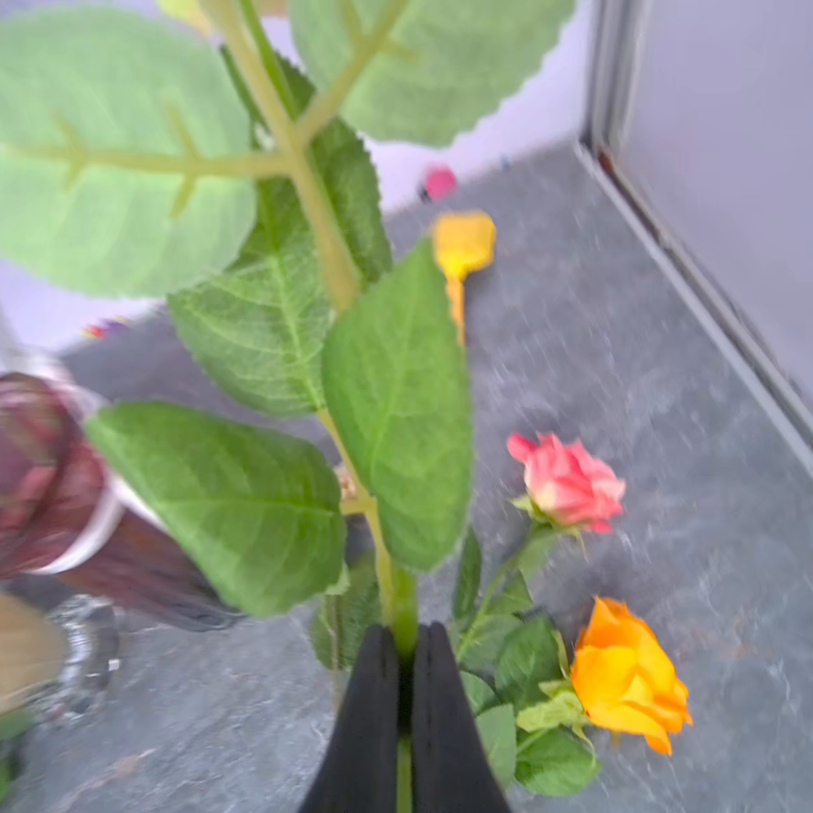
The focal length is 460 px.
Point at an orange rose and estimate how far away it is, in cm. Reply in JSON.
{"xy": [631, 692], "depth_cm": 24.9}
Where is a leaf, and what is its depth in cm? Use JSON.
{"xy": [66, 128], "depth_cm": 5.7}
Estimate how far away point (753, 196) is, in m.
0.337
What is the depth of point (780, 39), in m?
0.288
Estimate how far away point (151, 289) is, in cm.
6.6
